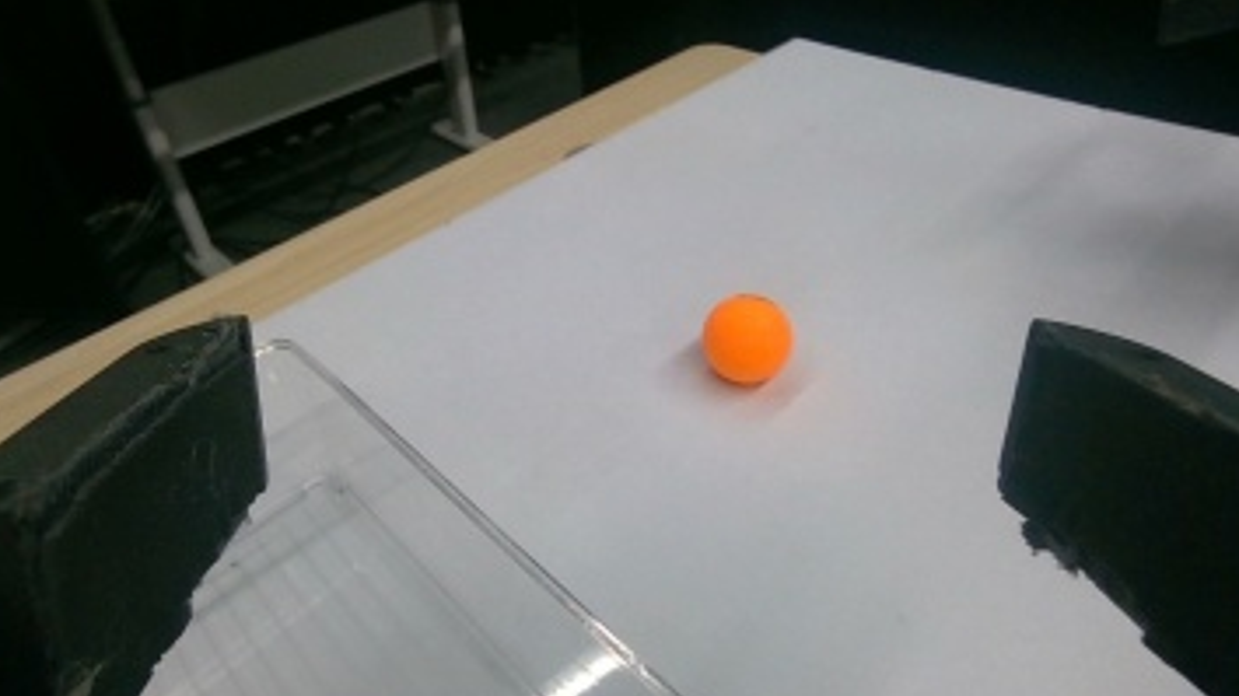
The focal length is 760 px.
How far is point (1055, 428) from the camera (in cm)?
7.8
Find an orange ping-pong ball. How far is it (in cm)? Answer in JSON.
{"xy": [747, 327], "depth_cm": 33.6}
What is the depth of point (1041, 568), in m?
0.28
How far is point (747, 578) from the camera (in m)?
0.28
